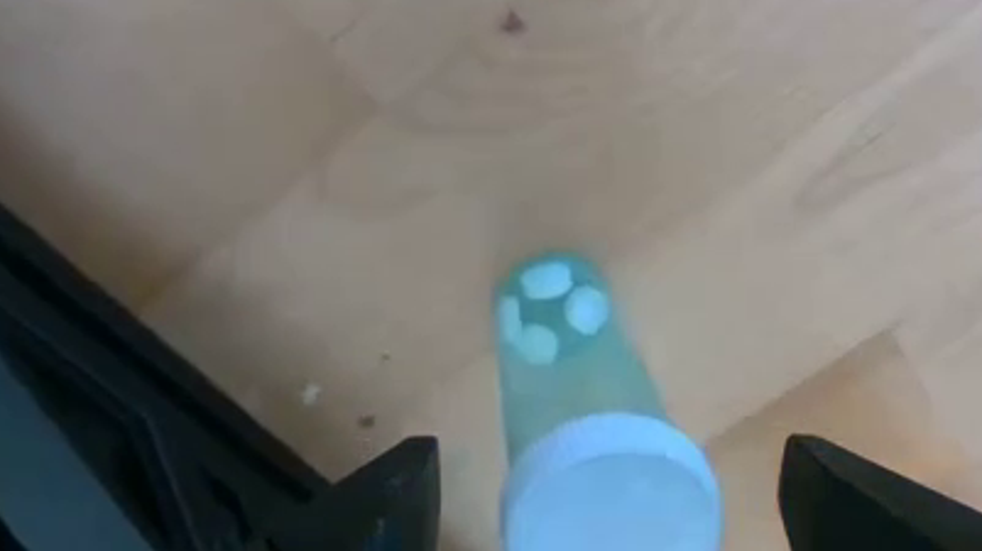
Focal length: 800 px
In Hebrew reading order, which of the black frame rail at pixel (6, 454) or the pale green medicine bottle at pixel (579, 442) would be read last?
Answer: the black frame rail
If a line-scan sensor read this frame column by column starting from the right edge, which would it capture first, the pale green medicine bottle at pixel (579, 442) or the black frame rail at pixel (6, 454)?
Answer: the pale green medicine bottle
